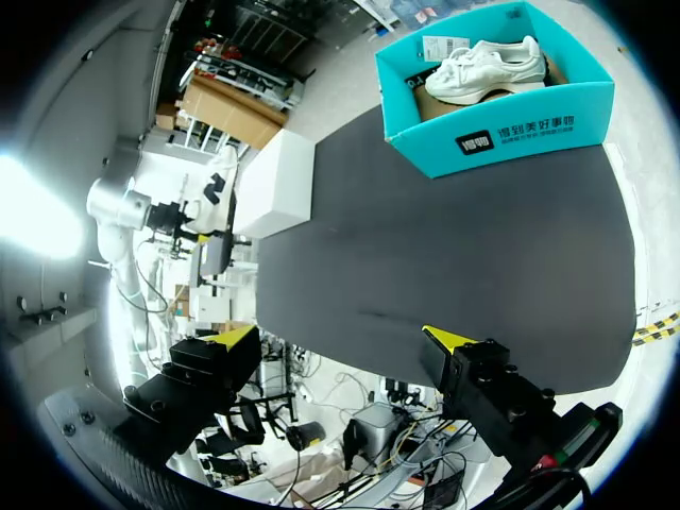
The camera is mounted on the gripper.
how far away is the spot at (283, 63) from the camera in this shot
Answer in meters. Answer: 3.321 m
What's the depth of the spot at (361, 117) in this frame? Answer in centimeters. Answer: 60.2 cm
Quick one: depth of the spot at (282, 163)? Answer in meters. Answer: 0.645 m
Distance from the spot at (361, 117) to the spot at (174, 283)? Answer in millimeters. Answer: 4362 mm
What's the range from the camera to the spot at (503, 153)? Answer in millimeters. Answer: 282 mm
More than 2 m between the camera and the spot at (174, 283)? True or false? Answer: True
